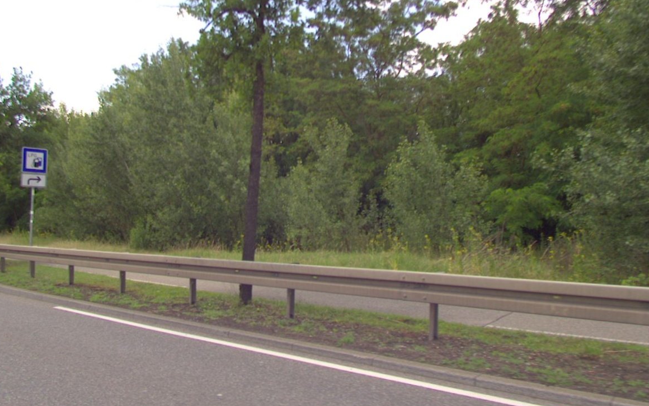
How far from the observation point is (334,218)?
16251mm

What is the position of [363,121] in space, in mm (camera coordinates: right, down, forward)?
(1616, -3390, 24340)

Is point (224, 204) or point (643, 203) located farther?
point (224, 204)

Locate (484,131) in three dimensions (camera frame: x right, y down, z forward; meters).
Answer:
(6.45, -2.84, 23.72)

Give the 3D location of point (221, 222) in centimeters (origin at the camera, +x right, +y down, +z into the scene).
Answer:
(-349, 64, 1862)

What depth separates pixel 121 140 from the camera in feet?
66.8

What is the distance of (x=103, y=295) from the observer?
965 centimetres

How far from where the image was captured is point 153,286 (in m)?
11.0

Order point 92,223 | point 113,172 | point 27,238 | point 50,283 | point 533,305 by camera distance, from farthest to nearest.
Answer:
point 27,238, point 92,223, point 113,172, point 50,283, point 533,305

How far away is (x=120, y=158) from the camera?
21198 millimetres

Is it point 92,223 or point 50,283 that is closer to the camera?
point 50,283

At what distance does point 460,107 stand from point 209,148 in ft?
46.0

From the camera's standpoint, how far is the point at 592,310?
4.95m

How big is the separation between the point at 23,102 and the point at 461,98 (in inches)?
716

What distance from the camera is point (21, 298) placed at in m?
10.1

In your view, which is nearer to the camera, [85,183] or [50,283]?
[50,283]

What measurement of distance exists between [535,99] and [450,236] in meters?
6.13

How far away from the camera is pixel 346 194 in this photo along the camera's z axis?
16.8 m

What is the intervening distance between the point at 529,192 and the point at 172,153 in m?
12.0

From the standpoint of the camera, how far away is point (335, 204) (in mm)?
16508

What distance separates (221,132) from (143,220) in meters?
4.81

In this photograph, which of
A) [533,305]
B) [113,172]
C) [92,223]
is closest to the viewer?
[533,305]

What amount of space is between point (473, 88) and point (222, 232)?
12053 mm
